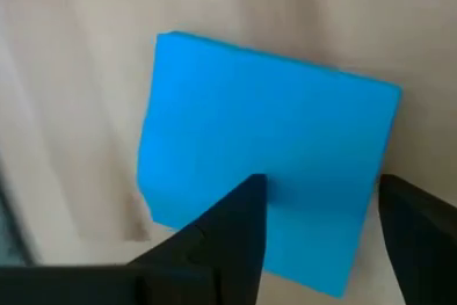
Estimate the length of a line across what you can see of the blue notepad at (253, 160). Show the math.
Physical size ≈ 7.6 cm
Edge pixels: (141, 130), (372, 193)
Size in pixels = √((372 − 141)² + (193 − 130)²) = 239 px
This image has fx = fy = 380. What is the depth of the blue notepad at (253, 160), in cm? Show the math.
Distance = focal length × physical size ÷ size in pixels = 380 × 7.6 ÷ 239 = 12.1 cm
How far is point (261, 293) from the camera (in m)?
0.14
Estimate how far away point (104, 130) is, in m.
0.15
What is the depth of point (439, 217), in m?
0.08
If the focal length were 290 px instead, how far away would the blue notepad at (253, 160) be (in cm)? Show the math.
Distance = focal length × physical size ÷ size in pixels = 290 × 7.6 ÷ 239 = 9.2 cm
